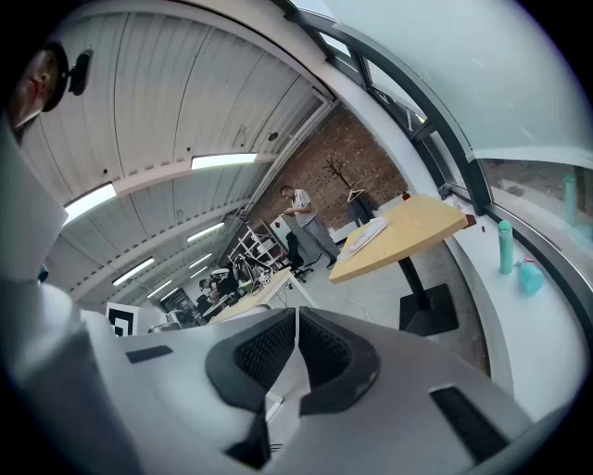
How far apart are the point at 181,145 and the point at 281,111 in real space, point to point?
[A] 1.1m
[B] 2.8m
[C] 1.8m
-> [C] 1.8m
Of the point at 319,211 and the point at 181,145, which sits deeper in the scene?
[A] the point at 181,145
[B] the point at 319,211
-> [B] the point at 319,211
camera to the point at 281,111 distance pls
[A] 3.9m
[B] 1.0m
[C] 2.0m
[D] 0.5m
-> [C] 2.0m
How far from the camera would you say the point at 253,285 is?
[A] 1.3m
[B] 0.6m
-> [A] 1.3m
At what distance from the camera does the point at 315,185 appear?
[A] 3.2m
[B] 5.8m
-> [A] 3.2m
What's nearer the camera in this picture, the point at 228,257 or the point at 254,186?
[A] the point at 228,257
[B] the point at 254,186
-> [B] the point at 254,186
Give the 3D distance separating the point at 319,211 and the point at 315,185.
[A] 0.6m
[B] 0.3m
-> [A] 0.6m
